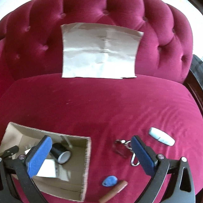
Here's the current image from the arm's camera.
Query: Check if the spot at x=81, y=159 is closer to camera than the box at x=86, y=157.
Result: no
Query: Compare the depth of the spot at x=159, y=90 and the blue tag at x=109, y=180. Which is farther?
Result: the spot at x=159, y=90
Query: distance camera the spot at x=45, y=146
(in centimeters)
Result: 8.0 cm
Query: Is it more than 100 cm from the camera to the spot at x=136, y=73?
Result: no
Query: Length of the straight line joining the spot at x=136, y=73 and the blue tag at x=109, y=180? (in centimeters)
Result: 42.5 cm
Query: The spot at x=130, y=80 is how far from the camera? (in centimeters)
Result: 37.3 cm
